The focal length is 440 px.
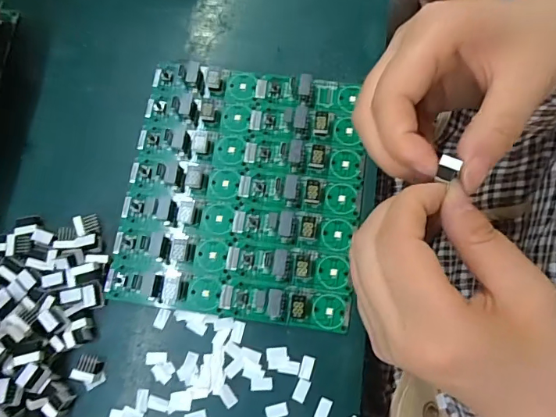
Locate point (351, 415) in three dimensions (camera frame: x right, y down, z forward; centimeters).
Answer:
(3.9, 10.9, 23.3)

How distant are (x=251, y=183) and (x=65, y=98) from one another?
0.132 m

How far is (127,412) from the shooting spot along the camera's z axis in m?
0.236

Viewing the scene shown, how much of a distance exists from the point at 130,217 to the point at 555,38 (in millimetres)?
232

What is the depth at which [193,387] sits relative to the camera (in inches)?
9.37

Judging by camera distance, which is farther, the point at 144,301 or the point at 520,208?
the point at 520,208

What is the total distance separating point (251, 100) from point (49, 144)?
12.8 cm

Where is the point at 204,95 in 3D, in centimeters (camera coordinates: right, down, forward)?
(-4.6, -7.1, 27.8)

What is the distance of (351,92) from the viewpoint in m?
0.276

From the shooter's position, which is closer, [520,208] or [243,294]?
[243,294]

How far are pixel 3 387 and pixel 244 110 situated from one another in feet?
0.650

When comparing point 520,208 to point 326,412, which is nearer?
point 326,412

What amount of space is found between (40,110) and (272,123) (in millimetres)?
145

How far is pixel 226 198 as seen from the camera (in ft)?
0.855

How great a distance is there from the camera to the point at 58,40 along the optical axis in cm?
29.5

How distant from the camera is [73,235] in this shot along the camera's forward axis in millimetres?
253

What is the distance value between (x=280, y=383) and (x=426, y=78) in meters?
0.168

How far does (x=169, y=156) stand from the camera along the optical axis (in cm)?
26.6

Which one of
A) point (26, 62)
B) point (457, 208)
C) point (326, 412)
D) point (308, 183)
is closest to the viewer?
point (457, 208)

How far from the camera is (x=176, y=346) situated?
24.4cm

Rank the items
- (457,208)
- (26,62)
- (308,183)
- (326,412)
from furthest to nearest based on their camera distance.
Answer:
(26,62)
(308,183)
(326,412)
(457,208)

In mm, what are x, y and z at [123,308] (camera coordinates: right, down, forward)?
(-87, 56, 249)

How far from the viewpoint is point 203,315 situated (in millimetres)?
247
